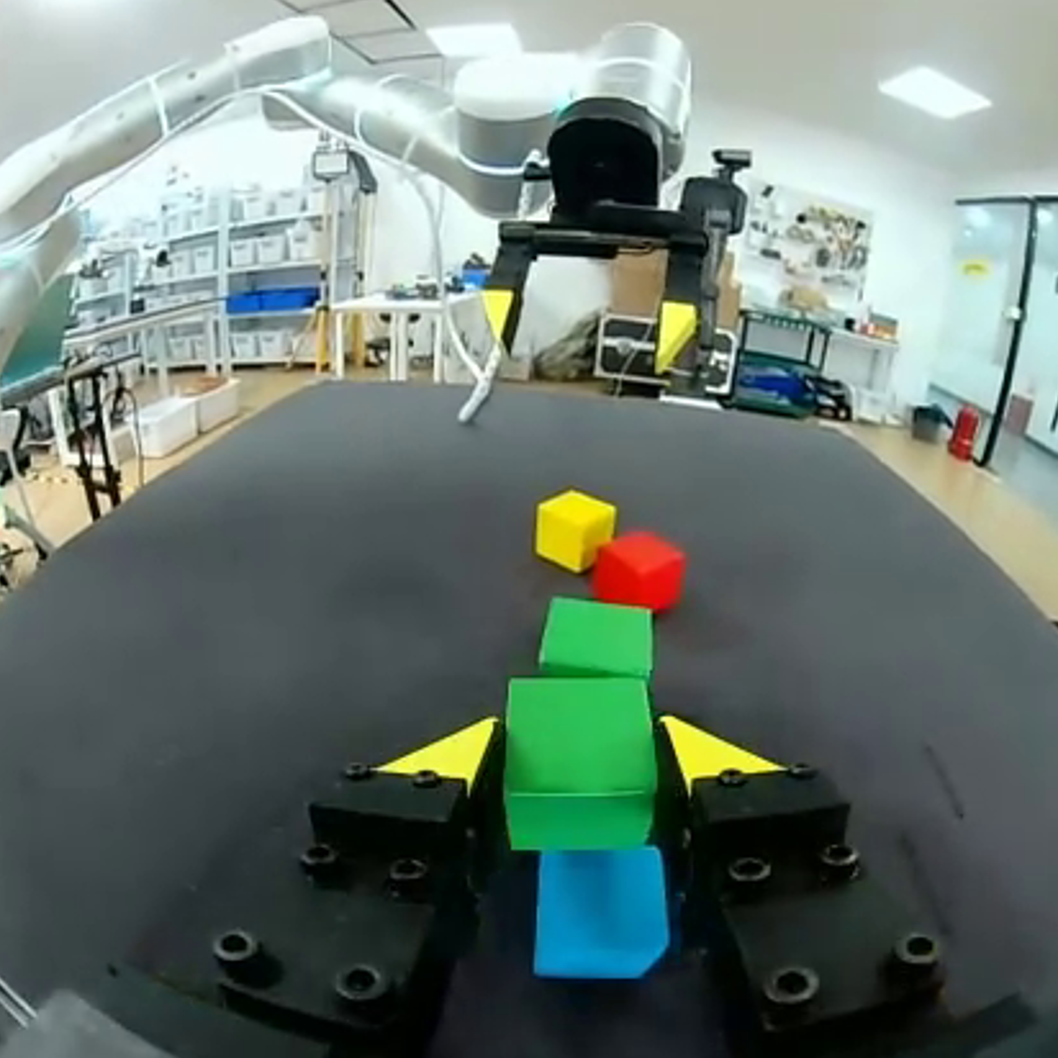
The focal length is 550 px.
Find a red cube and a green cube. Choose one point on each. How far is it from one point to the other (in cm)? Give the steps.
Red cube: pixel (638, 566), depth: about 24.5 cm
Green cube: pixel (579, 776), depth: about 9.8 cm
Gap across the image: about 3.8 cm
Depth gap = 24.5 - 9.8 = 14.7 cm
Straight-line distance = sqrt(gap across the image^2 + depth gap^2) = sqrt(3.8^2 + 14.7^2) = 15.2 cm
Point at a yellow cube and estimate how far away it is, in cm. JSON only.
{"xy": [573, 522], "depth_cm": 27.9}
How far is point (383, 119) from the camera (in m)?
0.431
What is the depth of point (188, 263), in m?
3.545
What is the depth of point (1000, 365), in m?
3.380
